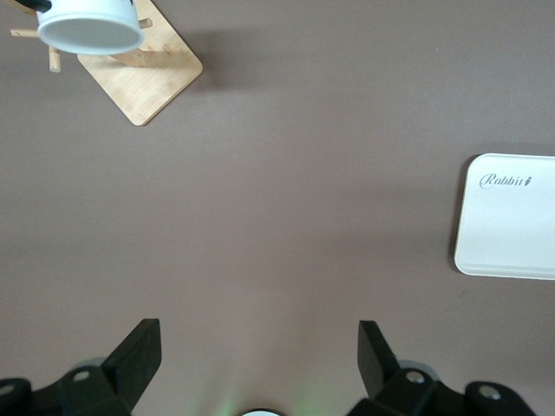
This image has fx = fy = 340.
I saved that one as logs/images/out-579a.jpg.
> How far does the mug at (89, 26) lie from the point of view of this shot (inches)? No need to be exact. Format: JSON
{"result_in": 13}
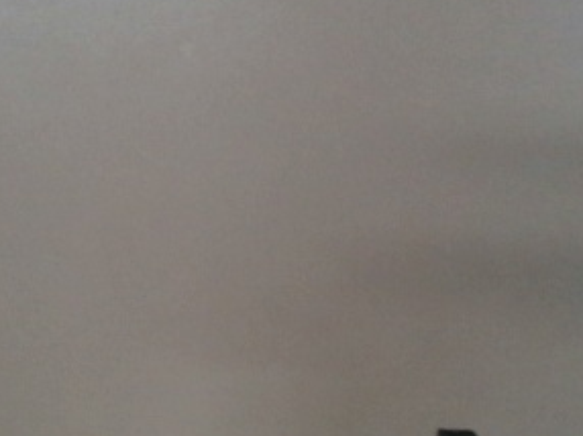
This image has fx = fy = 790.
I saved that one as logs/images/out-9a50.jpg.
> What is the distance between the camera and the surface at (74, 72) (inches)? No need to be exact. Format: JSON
{"result_in": 24}
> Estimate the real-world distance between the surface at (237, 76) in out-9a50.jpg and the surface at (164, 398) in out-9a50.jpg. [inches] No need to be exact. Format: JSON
{"result_in": 11}
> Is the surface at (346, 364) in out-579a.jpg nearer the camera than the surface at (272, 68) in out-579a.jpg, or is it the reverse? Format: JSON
{"result": "surface at (272, 68) in out-579a.jpg"}
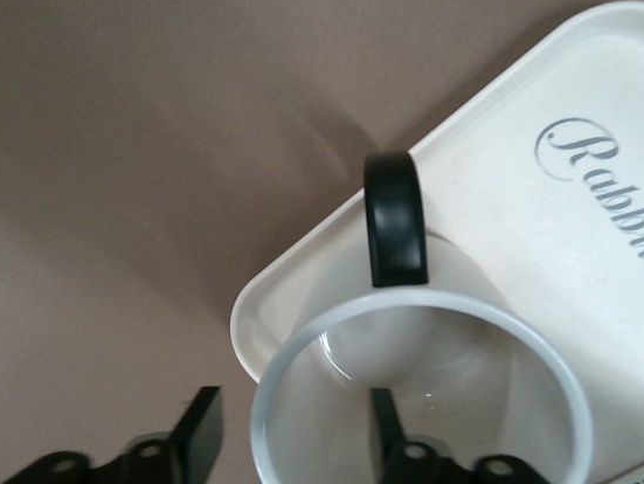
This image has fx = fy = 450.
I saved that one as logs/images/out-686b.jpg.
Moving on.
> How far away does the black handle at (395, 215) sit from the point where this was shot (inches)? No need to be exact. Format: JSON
{"result_in": 5}
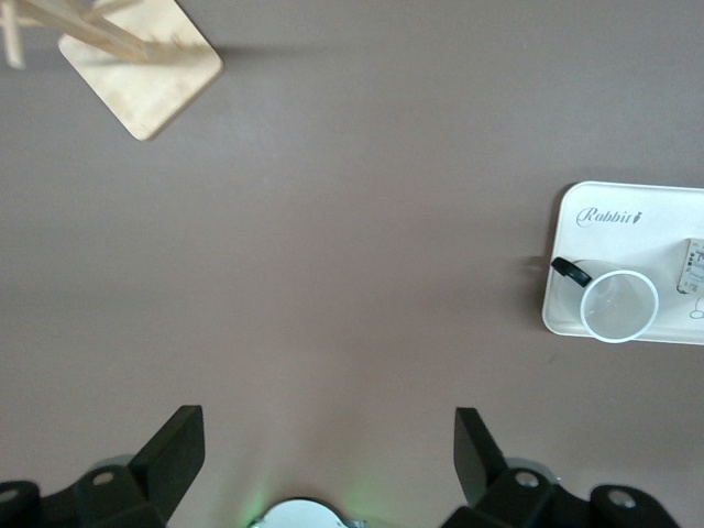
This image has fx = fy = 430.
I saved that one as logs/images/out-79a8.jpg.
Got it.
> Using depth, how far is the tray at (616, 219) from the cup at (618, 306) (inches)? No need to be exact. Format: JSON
{"result_in": 5}
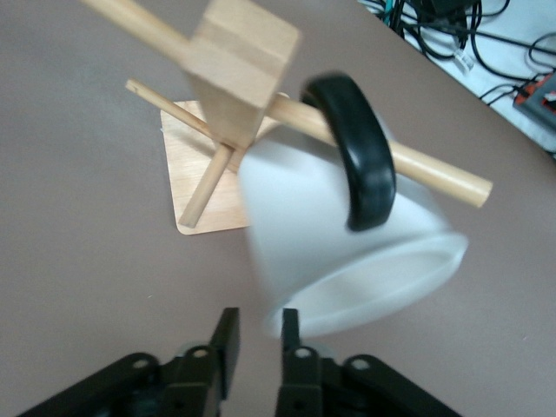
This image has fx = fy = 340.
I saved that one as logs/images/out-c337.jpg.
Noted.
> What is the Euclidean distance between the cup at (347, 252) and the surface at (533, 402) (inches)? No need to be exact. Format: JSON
{"result_in": 23}
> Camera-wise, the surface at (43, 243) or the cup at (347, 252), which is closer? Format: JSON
{"result": "cup at (347, 252)"}
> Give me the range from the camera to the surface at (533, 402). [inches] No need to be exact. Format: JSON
{"result_in": 20}
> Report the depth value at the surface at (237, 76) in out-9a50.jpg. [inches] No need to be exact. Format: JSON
{"result_in": 24}
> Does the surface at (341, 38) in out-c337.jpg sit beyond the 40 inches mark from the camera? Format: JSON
{"result": false}
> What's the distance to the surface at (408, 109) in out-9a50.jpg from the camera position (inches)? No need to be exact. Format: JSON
{"result_in": 24}
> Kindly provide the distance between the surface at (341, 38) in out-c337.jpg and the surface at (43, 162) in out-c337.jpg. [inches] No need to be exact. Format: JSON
{"result_in": 16}
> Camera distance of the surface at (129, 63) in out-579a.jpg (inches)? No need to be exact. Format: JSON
{"result_in": 22}
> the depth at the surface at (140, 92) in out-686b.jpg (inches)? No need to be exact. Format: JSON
{"result_in": 8}
